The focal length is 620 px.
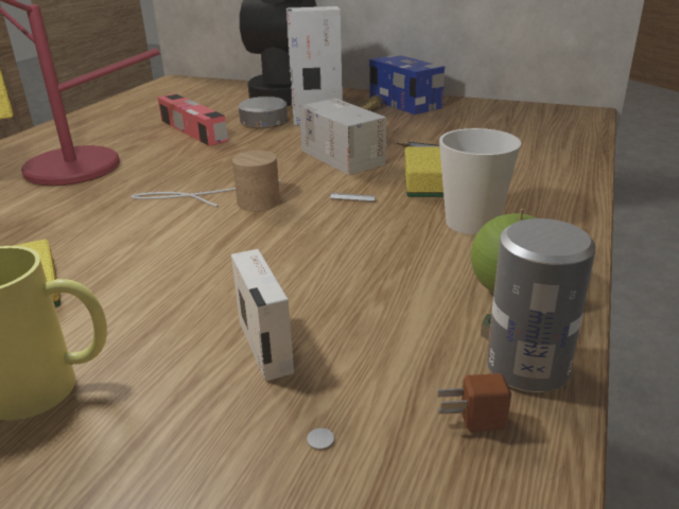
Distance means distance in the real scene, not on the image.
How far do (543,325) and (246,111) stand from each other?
0.75 meters

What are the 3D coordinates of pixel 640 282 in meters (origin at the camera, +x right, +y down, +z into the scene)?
(1.013, 0.095, 2.096)

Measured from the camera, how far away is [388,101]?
3.862 ft

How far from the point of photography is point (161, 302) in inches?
23.88

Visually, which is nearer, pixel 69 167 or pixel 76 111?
pixel 69 167

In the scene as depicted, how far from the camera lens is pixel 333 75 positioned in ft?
3.46

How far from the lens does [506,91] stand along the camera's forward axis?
3.908 ft

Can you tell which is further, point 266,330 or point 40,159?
point 40,159

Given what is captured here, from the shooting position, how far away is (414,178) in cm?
79.7

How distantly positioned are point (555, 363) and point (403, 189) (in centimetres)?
41.3

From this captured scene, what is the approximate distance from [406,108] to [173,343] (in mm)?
735

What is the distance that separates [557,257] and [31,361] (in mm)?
383

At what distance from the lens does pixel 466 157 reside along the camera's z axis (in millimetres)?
662

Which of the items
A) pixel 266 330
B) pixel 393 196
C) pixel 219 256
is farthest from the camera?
pixel 393 196

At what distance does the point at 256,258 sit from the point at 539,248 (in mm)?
231

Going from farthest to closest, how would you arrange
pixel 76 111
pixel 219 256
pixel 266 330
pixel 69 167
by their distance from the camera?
pixel 76 111, pixel 69 167, pixel 219 256, pixel 266 330

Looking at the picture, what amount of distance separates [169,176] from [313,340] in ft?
1.49

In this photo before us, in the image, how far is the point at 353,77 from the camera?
1.29 metres

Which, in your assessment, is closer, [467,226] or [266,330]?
[266,330]

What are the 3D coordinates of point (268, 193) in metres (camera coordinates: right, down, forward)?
(-0.088, -0.076, 0.778)

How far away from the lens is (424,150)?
2.830 ft

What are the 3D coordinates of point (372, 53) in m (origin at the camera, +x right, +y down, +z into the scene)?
(0.067, -0.405, 1.253)

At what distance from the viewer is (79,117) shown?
1168 millimetres
